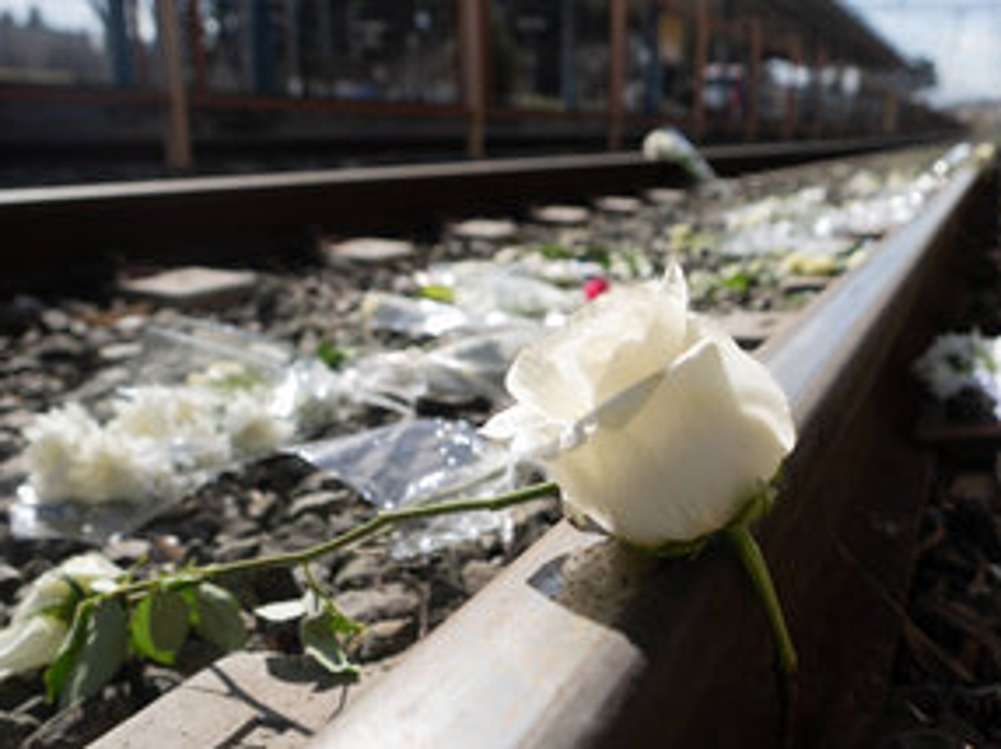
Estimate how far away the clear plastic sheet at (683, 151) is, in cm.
533.4
